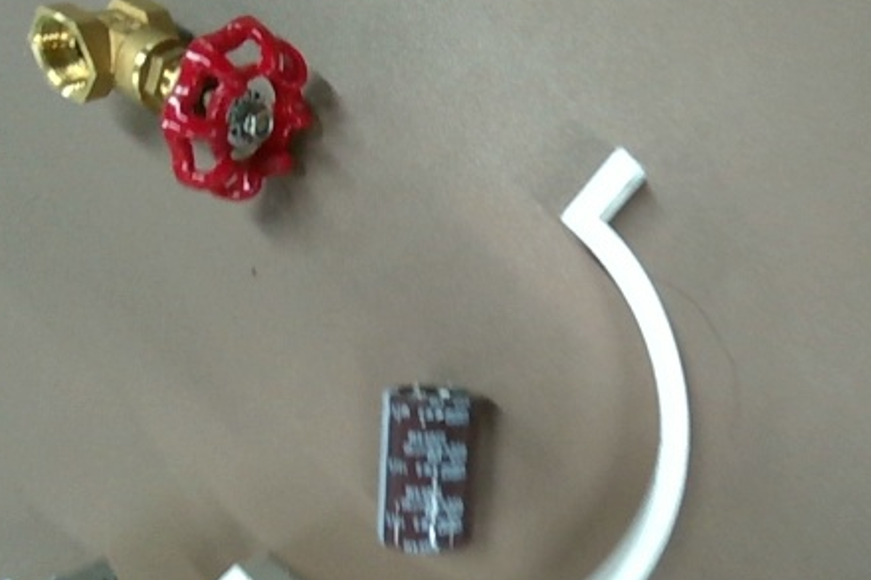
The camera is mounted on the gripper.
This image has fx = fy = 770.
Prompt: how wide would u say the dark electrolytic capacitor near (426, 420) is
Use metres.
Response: 0.025 m.

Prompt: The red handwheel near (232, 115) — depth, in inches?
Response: 8.3 in.

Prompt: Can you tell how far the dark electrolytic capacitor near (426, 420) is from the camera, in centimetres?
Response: 22.1 cm.

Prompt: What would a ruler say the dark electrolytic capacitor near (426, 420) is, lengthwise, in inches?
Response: 1.9 in.

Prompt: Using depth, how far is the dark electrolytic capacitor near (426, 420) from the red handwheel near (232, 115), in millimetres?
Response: 100 mm.

